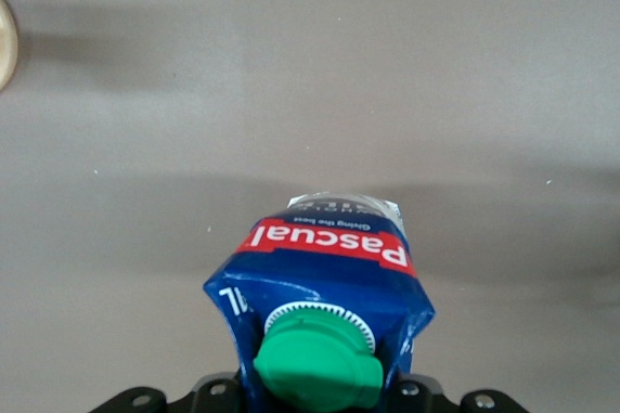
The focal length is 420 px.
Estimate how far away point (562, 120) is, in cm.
40.3
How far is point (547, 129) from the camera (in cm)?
40.4
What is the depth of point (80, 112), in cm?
39.9
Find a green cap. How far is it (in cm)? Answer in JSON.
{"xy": [314, 362], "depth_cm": 11.5}
